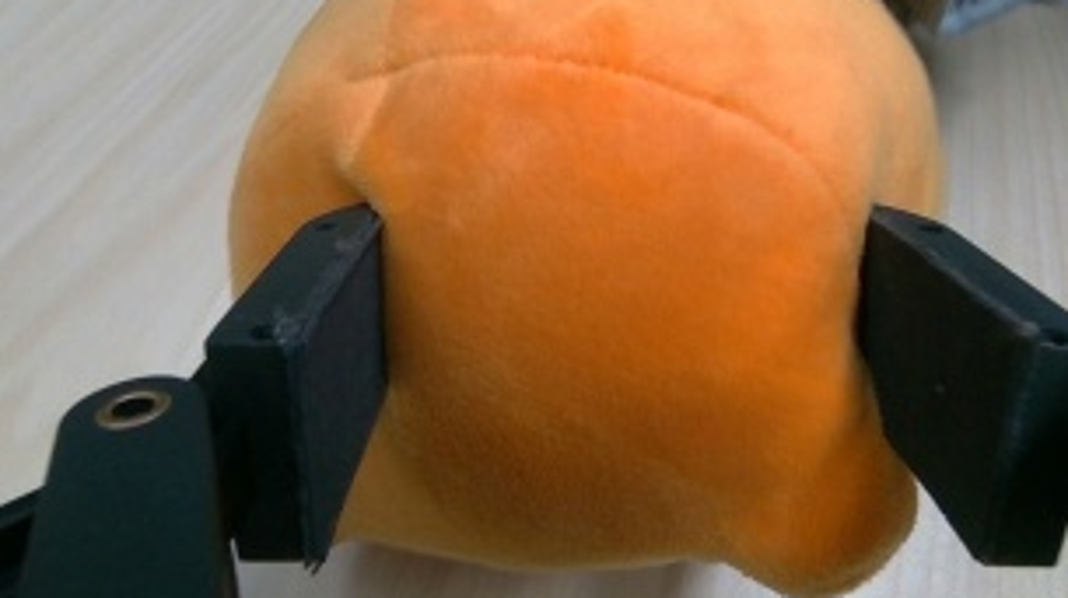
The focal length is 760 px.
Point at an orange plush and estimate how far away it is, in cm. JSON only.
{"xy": [597, 218], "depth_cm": 8.1}
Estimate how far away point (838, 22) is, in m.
0.095
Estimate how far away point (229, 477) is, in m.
0.064
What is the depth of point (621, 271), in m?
0.081
